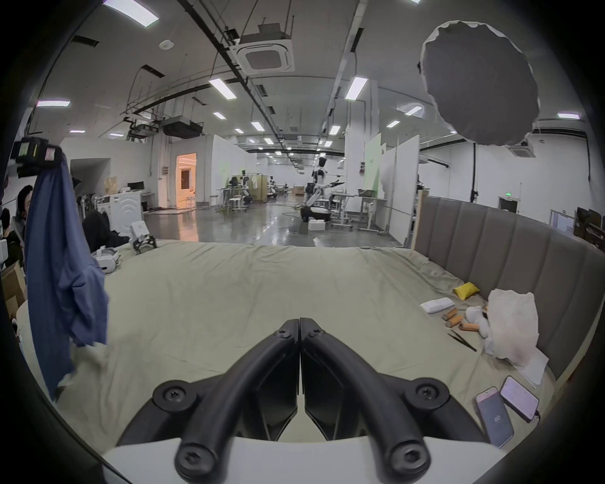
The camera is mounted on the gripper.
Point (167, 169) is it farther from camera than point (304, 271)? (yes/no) yes
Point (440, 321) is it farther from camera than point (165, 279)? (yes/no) no
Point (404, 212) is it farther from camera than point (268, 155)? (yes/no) no
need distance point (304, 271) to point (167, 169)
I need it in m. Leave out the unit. 8.024
